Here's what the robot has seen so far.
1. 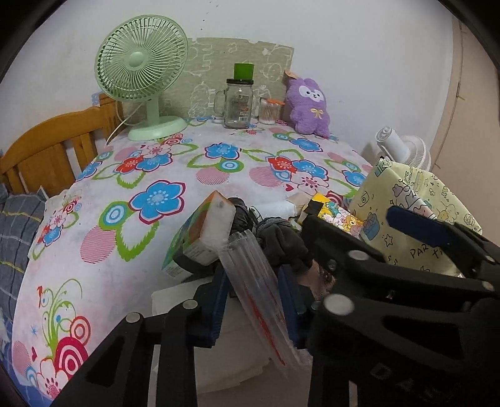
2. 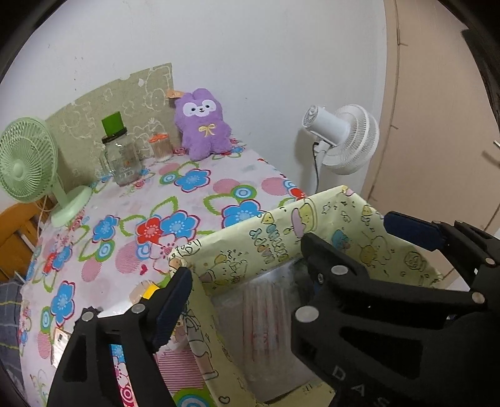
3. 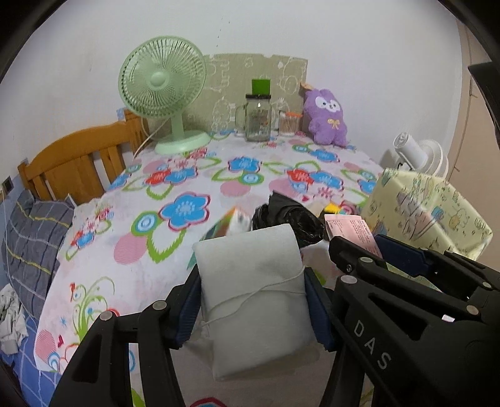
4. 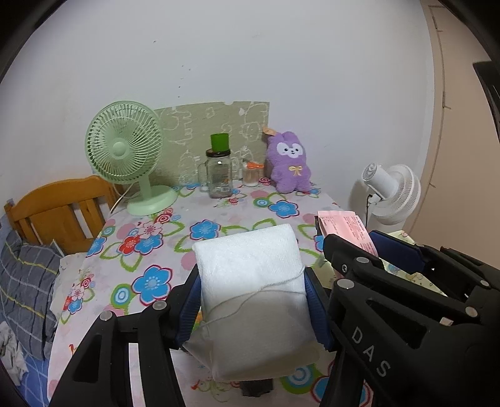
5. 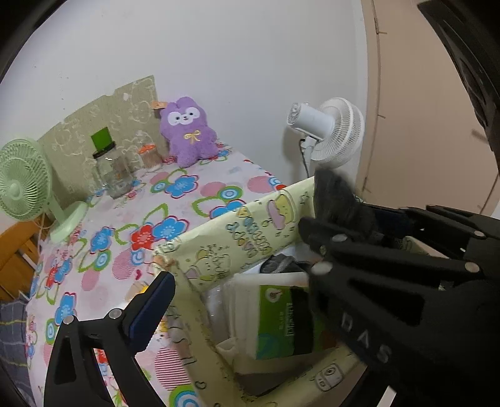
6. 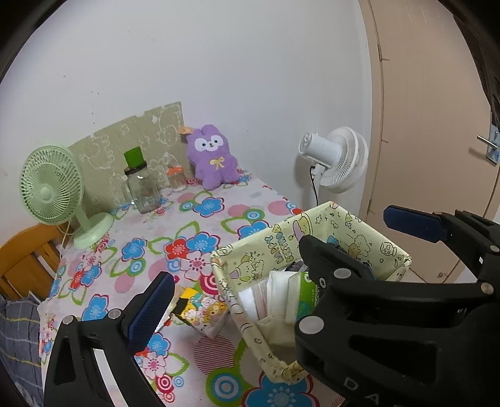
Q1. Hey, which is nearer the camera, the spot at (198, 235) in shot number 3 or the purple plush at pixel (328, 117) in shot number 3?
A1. The spot at (198, 235) in shot number 3.

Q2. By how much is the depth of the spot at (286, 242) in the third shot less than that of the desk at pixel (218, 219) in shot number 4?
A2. 36.5 cm.

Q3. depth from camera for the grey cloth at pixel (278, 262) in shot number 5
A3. ~18.8 cm.

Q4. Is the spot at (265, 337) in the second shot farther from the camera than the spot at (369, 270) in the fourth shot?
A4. Yes.

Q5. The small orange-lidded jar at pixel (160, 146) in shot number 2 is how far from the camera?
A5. ~45.5 cm.

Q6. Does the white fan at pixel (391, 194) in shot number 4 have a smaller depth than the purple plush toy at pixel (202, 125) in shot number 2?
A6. No.

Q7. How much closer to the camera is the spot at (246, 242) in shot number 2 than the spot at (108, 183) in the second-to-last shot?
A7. 22.0 cm.

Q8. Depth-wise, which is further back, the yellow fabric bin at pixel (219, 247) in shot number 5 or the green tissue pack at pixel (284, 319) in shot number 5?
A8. The yellow fabric bin.

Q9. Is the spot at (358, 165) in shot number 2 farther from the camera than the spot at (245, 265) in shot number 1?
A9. Yes.

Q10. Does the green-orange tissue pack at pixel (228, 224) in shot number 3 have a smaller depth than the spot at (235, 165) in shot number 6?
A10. Yes.

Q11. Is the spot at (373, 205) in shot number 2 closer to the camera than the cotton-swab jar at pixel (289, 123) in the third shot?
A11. No.

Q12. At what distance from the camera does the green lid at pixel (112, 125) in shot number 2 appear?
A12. ~31.9 cm.

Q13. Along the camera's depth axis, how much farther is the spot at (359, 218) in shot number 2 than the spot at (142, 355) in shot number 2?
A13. ~13.5 cm.

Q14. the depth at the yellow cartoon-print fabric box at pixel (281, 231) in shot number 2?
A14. ~18.3 cm.

